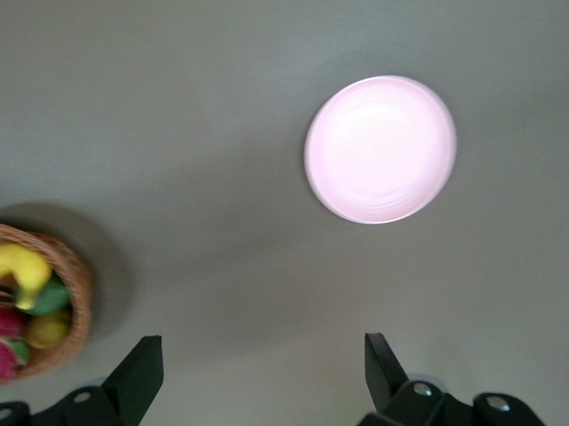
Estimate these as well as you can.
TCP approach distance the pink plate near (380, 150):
327 mm.
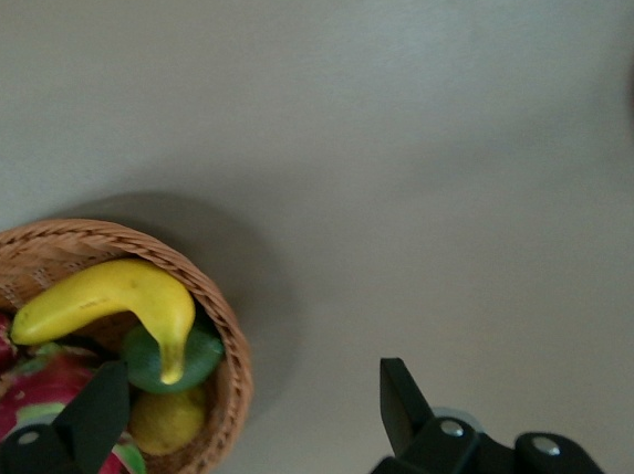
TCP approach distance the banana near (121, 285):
131 mm.
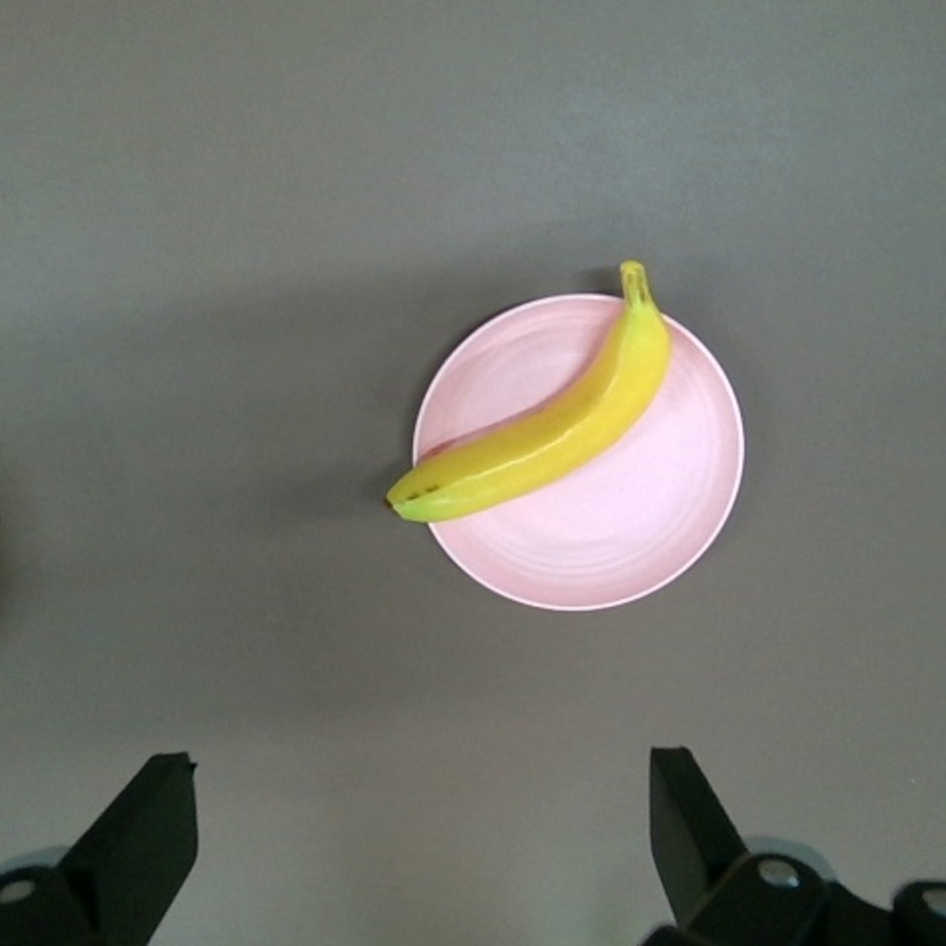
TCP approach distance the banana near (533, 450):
282 mm.
